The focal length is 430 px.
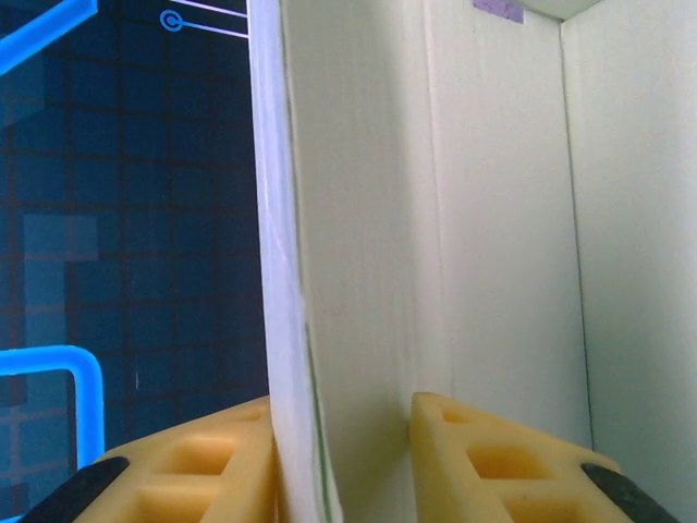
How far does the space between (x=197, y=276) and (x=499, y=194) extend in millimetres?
274

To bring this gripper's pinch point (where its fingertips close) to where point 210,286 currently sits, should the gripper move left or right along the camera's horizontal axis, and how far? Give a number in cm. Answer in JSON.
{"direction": "left", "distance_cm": 11.7}

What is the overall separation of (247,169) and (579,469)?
1.155 feet

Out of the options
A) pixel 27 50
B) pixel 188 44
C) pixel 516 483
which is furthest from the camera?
pixel 188 44

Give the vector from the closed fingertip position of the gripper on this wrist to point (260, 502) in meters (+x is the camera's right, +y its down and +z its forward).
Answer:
(-0.014, 0.001, -0.031)

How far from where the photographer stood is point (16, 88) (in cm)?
30.1

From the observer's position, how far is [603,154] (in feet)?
0.48

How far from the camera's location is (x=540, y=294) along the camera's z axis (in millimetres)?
147

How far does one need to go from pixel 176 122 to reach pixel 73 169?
0.09 meters

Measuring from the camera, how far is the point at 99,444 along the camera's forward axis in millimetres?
317

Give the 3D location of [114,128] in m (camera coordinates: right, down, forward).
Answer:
(-0.182, -0.103, 0.327)

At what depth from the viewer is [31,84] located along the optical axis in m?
0.30

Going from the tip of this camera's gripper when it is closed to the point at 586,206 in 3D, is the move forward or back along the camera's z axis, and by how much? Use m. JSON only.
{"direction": "forward", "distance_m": 0.056}

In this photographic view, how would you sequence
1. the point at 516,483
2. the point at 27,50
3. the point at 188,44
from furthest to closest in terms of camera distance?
1. the point at 188,44
2. the point at 27,50
3. the point at 516,483

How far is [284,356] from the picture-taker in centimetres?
7.1

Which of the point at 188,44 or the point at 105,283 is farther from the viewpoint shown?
the point at 188,44

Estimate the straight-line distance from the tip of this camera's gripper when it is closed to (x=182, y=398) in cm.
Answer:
29.6

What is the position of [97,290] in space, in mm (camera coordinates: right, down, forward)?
(-191, 22, 320)

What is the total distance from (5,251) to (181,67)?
19.3 cm

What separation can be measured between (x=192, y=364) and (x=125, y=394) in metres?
0.05

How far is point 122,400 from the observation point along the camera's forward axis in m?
0.33

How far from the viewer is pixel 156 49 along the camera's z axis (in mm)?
342

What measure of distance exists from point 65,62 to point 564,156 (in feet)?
1.15

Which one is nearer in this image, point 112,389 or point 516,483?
point 516,483

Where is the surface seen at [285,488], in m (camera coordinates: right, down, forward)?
(-0.011, 0.039, 0.072)

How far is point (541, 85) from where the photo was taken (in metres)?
0.15

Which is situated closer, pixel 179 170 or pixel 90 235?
pixel 90 235
